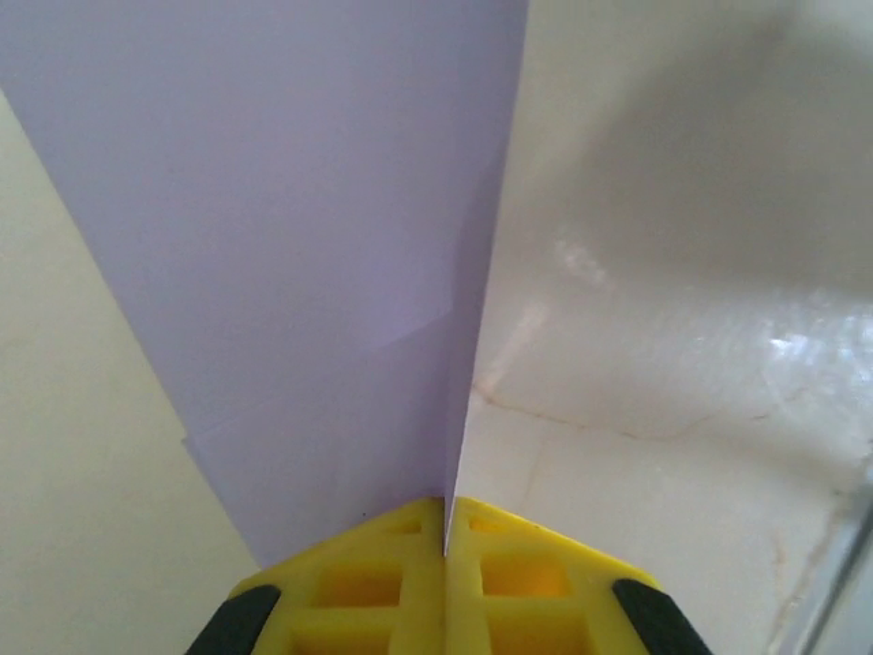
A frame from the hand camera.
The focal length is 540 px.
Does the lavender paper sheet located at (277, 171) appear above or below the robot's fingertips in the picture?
above
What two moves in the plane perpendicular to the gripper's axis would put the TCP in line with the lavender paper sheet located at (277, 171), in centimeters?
left 3.1 cm, up 5.5 cm
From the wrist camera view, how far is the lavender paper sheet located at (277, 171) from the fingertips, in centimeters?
7.0 cm
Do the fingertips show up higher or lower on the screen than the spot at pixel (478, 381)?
lower
